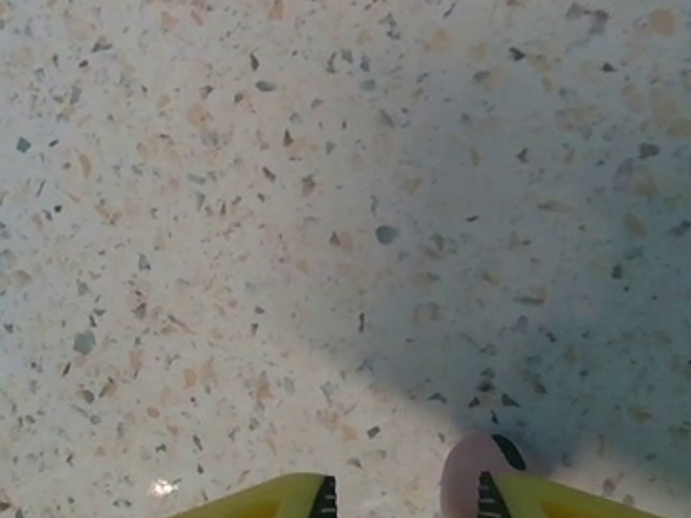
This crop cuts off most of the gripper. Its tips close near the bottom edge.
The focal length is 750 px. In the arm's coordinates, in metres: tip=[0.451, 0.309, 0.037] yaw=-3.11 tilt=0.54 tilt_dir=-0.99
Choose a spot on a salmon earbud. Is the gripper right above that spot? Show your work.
Salmon earbud: pixel (459, 492)
Where the gripper would land: (447, 461)
Error right in the image ~ 0.003 m
Error up in the image ~ -0.003 m
Image right, in the arm's axes = (cos(yaw), sin(yaw)) = (cos(-3.11), sin(-3.11)) = (-1.000, -0.032)
Image up, in the arm's axes = (-sin(yaw), cos(yaw)) = (0.032, -1.000)
Move = error right * image right + error up * image up = 0.003 * (-1.000, -0.032) + (-0.003) * (0.032, -1.000) = (-0.003, 0.003) m
Goal = tip + move = (0.451, 0.309) + (-0.003, 0.003) = (0.448, 0.312) m
Length of the move = sqrt((-0.003)**2 + 0.003**2) = 0.004 m
Lined up (within 0.02 m)? 0.004 < 0.02, so yes
